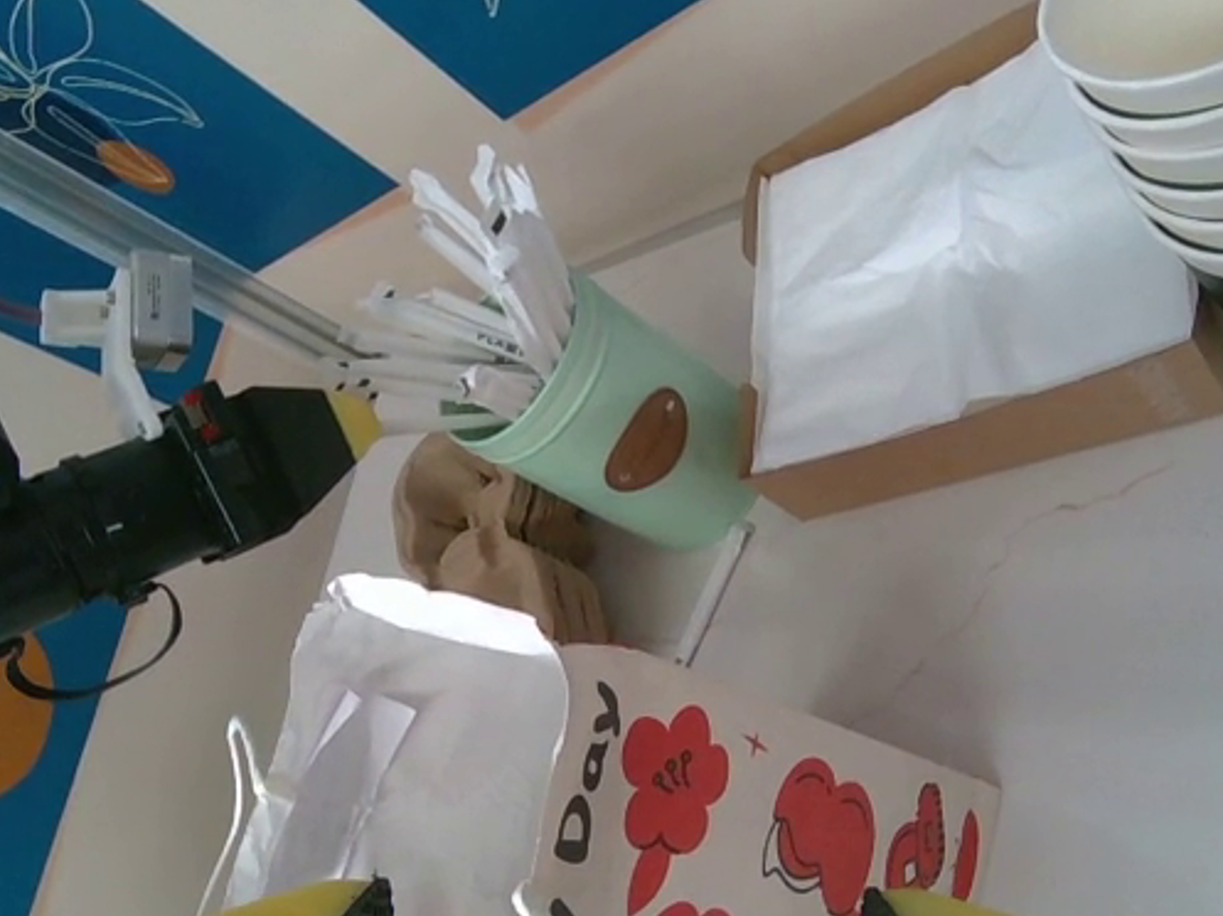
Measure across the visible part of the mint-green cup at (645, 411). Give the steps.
True size ≈ 9.8 cm
Edges: (579, 506), (687, 353)
Apparent size = √((687 − 579)² + (506 − 353)²) = 187 px
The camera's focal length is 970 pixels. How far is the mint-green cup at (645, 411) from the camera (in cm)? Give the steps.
Distance from the camera = focal length × true size / apparent size = 970 × 9.8 / 187 = 50.8 cm
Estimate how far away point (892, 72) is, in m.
0.539
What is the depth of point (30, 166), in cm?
77.5
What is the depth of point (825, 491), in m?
0.484
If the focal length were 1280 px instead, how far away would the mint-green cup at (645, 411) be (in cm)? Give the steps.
Distance from the camera = focal length × true size / apparent size = 1280 × 9.8 / 187 = 67.1 cm
